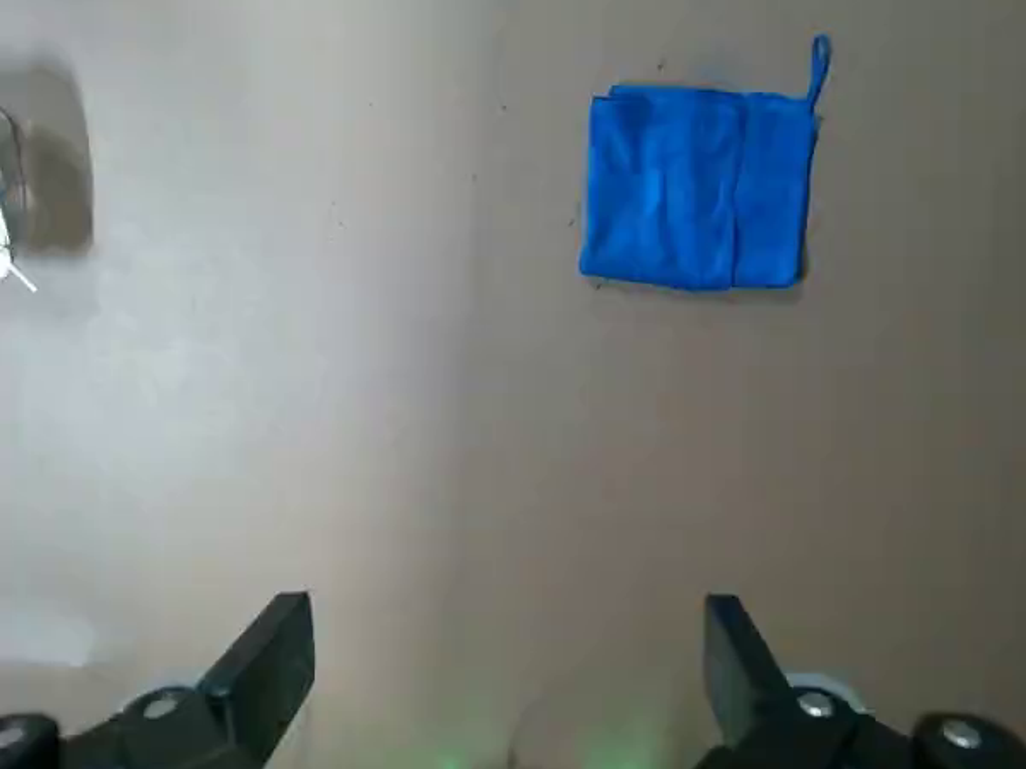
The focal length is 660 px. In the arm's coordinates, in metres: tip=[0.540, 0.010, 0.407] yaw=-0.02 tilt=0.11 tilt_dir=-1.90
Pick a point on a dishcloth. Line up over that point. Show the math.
Dishcloth: at (700, 187)
Going straight down, the gripper lands at: (557, 326)
Offset right in the image ~ 0.110 m
Offset up in the image ~ 0.110 m
Image right, in the arm's axes = (cos(yaw), sin(yaw)) = (cos(-0.02), sin(-0.02)) = (1.000, -0.020)
Image up, in the arm's axes = (-sin(yaw), cos(yaw)) = (0.020, 1.000)
Move = offset right * image right + offset up * image up = 0.110 * (1.000, -0.020) + 0.110 * (0.020, 1.000) = (0.112, 0.108) m
New position = tip + move = (0.540, 0.010) + (0.112, 0.108) = (0.652, 0.118) m
Length of the move = sqrt(0.112**2 + 0.108**2) = 0.156 m
Lined up before moving (within 0.02 m)? 0.156 >= 0.02, so no
